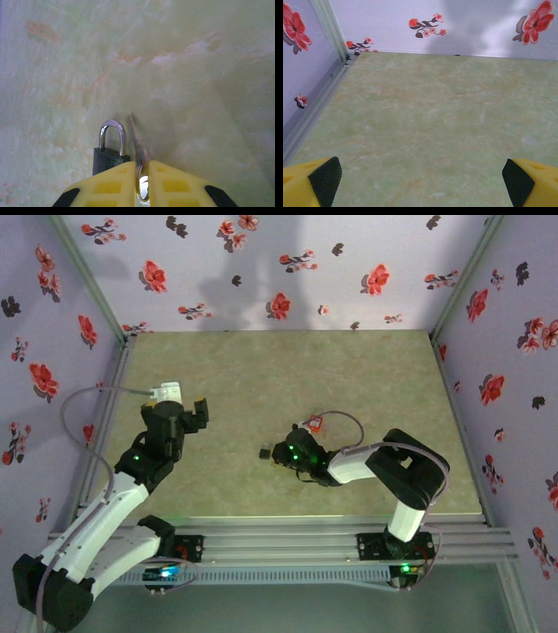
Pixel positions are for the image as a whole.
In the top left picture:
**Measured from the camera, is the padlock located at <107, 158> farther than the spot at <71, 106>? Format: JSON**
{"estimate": false}

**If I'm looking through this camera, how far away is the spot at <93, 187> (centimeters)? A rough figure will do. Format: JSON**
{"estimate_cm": 6}

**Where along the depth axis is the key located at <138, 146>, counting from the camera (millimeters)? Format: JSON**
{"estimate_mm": 108}

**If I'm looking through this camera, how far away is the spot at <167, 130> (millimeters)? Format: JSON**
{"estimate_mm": 96}

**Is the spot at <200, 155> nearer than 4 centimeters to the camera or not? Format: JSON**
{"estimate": false}

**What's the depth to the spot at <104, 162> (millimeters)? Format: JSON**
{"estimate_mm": 112}

